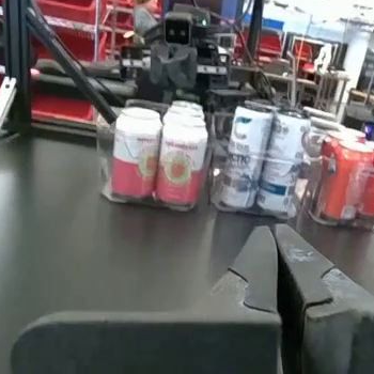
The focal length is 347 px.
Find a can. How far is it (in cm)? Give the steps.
Position in the image: (166, 151)
Opposite edges: (176, 204), (187, 115)
Size in the image = sqrt((187 - 176)^2 + (204 - 115)^2) = 90 px
Real size: about 13.3 cm
Distance from the camera = focal length * real size / size in the image = 347 * 13.3 / 90 = 51.3 cm
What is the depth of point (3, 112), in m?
0.642
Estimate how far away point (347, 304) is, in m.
0.060
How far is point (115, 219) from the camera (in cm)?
46.6
